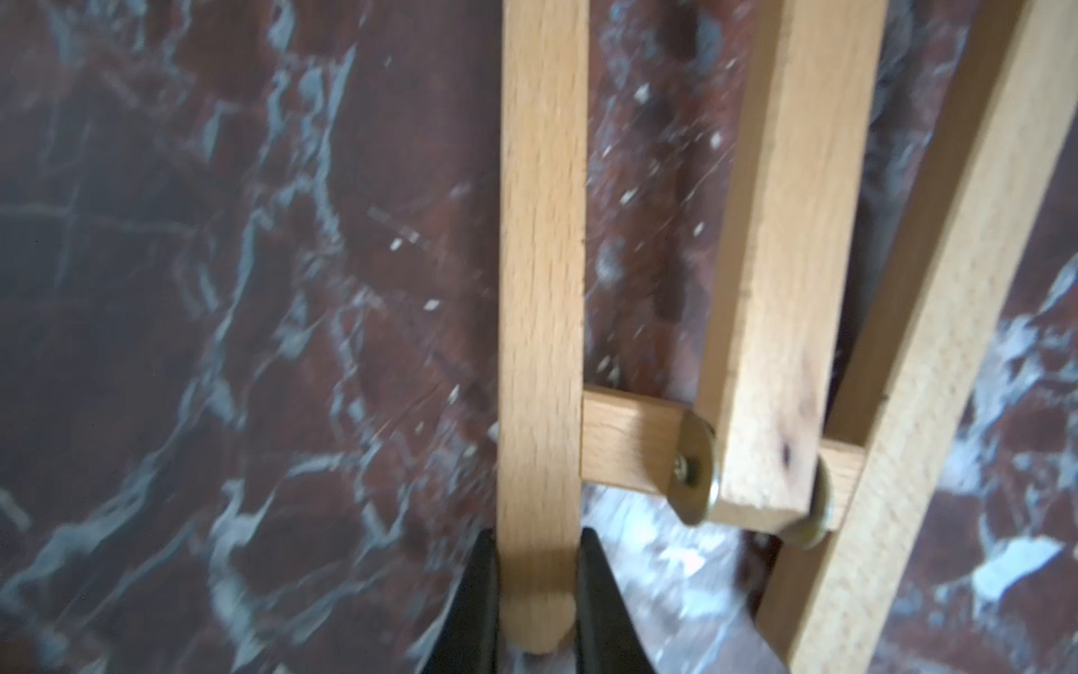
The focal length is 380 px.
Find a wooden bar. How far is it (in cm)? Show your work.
Position in the image: (544, 48)
Opposite edges: (499, 325), (582, 326)
Apparent size = √((582 − 499)² + (326 − 325)²) = 83 px
Real size ≈ 1.8 cm
Depth = focal length × real size ÷ apparent size = 380 × 1.8 ÷ 83 = 8.2 cm
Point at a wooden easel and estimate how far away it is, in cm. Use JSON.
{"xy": [747, 461], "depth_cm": 7.0}
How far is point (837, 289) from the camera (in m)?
0.073
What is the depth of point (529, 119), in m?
0.083
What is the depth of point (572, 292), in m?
0.083
